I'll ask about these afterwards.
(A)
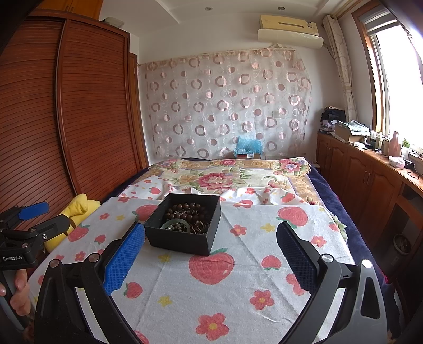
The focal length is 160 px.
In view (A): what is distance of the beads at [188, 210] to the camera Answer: Approximately 37.2 cm
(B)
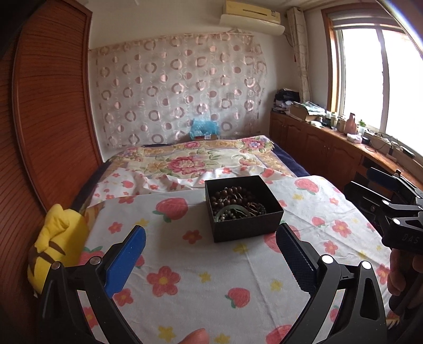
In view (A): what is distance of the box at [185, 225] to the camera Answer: Approximately 33.2 cm
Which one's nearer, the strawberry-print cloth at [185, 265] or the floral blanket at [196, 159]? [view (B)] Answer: The strawberry-print cloth
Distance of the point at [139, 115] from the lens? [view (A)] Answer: Approximately 214.4 cm
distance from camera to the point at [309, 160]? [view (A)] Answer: Approximately 199.7 cm
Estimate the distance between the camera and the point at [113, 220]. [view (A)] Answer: Approximately 38.8 cm
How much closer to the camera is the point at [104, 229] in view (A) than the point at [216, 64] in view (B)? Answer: 133.8 cm
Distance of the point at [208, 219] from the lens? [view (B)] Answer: Approximately 33.5 cm
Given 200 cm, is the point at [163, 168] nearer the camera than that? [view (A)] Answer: Yes
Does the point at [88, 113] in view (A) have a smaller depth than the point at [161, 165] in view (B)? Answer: Yes
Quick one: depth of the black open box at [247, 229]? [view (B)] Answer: Approximately 27.3 cm
